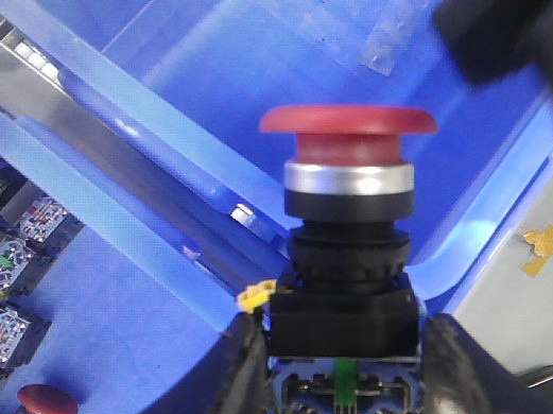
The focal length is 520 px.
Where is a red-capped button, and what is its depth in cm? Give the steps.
Location: (48, 406)
Opposite edges: (22, 404), (76, 404)
Size in pixels = 76 − 22 = 54 px
Actual size ≈ 3.3 cm
Distance from the camera = focal length × actual size / size in pixels = 520 × 3.3 / 54 = 31.8 cm
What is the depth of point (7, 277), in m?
0.347
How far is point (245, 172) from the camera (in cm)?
22.8
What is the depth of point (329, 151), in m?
0.102
